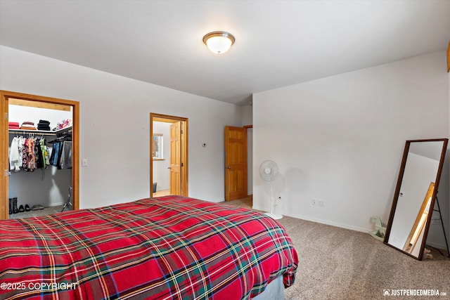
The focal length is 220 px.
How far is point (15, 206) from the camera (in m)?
4.281
